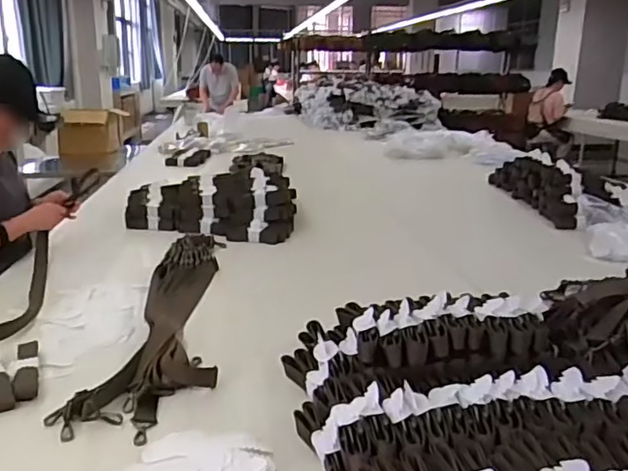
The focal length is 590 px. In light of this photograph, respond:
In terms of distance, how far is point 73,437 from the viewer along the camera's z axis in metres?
0.895

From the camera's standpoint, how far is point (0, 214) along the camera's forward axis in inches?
63.58

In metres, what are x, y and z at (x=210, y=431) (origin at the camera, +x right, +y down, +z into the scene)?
(-0.165, 0.311, 0.926)

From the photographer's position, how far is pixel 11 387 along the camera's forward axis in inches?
39.15

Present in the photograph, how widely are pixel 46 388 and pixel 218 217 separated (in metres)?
1.053

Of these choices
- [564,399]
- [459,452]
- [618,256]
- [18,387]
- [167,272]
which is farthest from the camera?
[618,256]

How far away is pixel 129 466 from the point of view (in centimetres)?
83.4

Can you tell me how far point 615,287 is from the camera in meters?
1.115

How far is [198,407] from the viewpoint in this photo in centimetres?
100.0

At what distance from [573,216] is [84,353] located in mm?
1685

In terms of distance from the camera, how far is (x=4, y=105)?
5.198 ft

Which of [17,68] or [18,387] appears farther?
[17,68]

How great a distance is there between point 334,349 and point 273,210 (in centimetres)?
103.4

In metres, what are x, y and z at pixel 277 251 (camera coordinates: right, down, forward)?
(-0.116, 0.051, 1.862)

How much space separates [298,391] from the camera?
1.045m

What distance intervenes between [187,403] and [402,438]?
0.395 metres

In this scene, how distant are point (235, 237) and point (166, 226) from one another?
0.293 metres

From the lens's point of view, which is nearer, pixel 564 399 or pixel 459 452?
pixel 459 452

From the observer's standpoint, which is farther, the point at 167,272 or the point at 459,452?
the point at 167,272

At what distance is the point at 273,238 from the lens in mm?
1910

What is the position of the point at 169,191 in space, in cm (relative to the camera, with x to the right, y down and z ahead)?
(-55.6, -16.9, 222.8)

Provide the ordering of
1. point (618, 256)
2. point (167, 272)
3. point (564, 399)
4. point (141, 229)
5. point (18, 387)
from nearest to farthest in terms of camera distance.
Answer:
point (564, 399) → point (18, 387) → point (167, 272) → point (618, 256) → point (141, 229)

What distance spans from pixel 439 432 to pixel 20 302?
1.060 m
